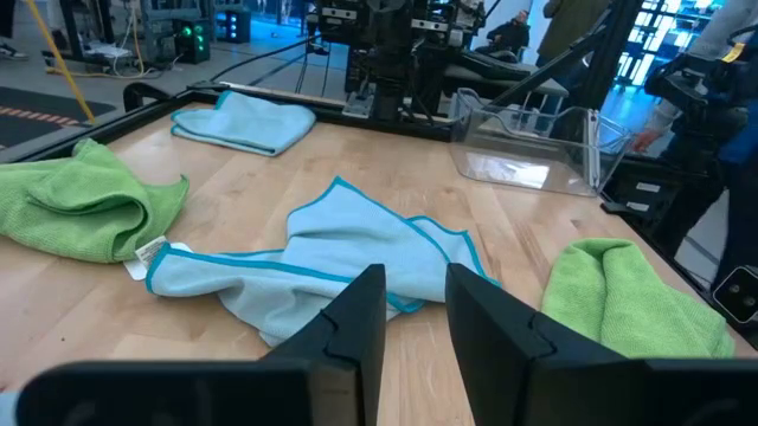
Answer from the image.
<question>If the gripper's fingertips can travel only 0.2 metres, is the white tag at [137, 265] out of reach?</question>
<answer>Yes</answer>
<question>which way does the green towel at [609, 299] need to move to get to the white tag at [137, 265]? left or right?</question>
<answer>Left</answer>
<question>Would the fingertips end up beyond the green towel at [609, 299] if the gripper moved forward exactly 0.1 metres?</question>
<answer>No</answer>
